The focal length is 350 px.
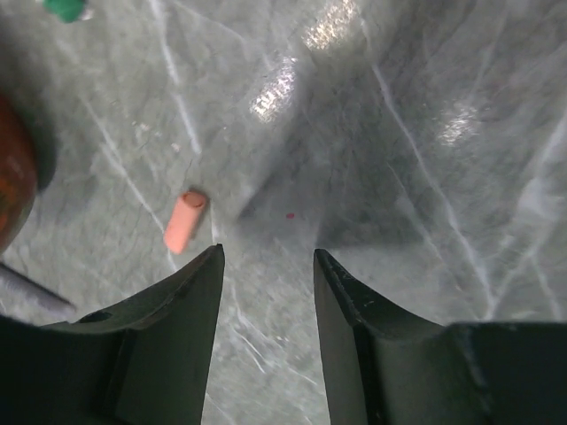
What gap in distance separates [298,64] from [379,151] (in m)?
0.04

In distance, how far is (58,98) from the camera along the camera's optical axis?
15.3 centimetres

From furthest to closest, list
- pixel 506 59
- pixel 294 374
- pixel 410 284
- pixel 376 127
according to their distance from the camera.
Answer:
1. pixel 294 374
2. pixel 410 284
3. pixel 376 127
4. pixel 506 59

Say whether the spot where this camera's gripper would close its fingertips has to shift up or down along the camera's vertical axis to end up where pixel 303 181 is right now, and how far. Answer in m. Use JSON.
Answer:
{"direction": "up", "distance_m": 0.031}

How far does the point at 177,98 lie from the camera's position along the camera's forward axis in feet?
0.45

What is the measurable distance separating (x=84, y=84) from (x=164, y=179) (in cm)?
5.1

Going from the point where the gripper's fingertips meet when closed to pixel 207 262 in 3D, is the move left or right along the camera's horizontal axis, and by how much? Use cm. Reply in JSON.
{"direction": "left", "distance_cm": 2.0}

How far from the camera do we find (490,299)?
148mm

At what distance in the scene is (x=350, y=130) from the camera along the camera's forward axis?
0.413 ft

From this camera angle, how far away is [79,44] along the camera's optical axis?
136 mm

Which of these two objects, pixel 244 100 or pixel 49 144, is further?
pixel 49 144

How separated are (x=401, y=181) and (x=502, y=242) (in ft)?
0.15

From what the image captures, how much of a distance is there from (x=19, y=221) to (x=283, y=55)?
136mm

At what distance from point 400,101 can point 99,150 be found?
134 millimetres

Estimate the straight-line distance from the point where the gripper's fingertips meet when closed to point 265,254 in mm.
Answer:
19

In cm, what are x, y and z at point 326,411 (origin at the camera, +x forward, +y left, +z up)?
(22.7, -2.9, -13.0)

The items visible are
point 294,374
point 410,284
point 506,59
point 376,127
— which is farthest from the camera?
point 294,374

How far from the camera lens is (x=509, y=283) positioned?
141mm

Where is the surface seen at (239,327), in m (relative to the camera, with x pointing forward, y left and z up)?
(0.204, 0.025, -0.066)

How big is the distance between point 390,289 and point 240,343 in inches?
4.03

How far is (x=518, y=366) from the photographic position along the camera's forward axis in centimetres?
3.1

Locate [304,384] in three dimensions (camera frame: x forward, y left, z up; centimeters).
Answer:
(21.8, -1.4, -10.7)

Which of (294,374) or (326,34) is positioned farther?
(294,374)

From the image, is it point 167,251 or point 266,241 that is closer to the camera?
point 266,241

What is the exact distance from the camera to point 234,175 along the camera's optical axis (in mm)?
150

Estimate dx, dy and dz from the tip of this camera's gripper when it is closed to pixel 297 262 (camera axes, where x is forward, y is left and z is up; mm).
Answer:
(16, -13, -5)

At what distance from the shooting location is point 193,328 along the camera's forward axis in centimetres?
10.0
